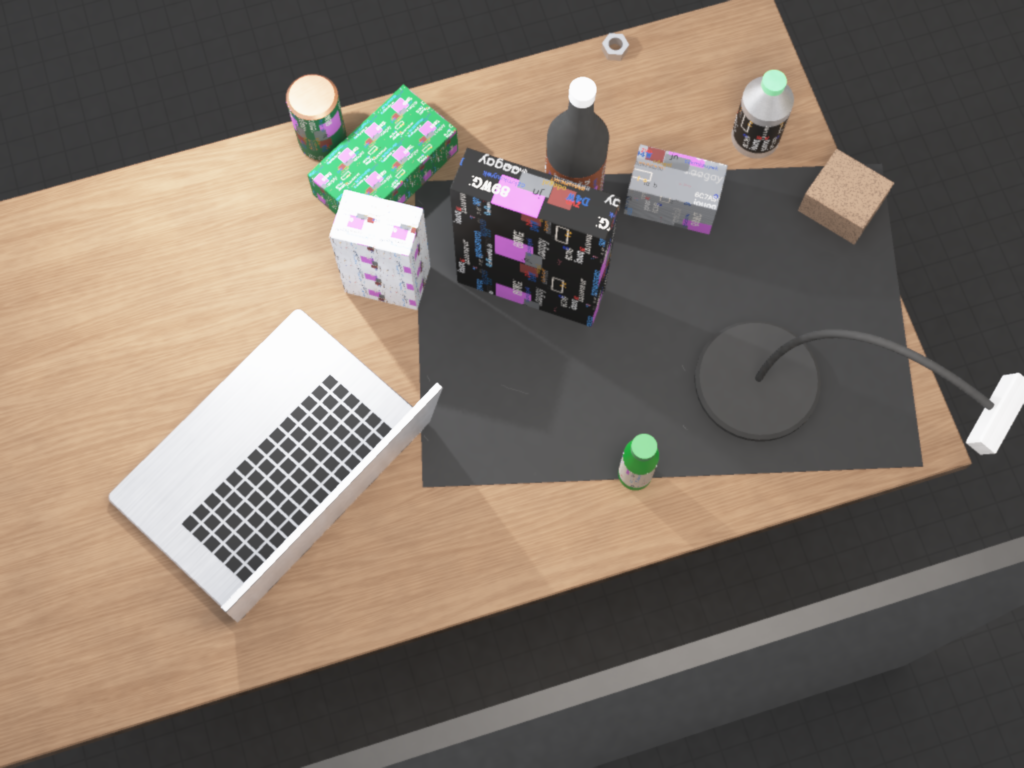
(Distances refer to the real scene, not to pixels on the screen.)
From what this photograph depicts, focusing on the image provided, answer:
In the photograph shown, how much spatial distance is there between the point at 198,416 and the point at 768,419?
2.359ft

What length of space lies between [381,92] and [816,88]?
81.0 centimetres

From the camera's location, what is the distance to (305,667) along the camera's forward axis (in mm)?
1769

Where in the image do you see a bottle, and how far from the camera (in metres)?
(762,115), 1.883 metres

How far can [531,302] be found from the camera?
1898 millimetres

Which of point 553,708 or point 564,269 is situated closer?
point 553,708

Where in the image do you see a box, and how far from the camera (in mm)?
[381,249], 1746 mm

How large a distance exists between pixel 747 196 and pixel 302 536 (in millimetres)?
769

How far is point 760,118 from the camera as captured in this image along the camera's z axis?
1886mm

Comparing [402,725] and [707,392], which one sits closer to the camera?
[707,392]

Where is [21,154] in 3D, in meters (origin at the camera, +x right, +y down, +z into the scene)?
(-0.897, -0.420, 2.685)

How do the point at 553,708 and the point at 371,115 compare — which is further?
the point at 371,115

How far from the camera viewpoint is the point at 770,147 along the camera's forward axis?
1962mm

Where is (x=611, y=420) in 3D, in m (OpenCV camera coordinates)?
(0.127, 0.046, 1.866)

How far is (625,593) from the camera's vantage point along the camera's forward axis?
2.436m

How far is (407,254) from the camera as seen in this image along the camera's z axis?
1743mm

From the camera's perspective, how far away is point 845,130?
270.7 centimetres

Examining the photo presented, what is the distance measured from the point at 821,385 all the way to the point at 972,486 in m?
0.745

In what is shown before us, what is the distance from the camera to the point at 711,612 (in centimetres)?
242.6
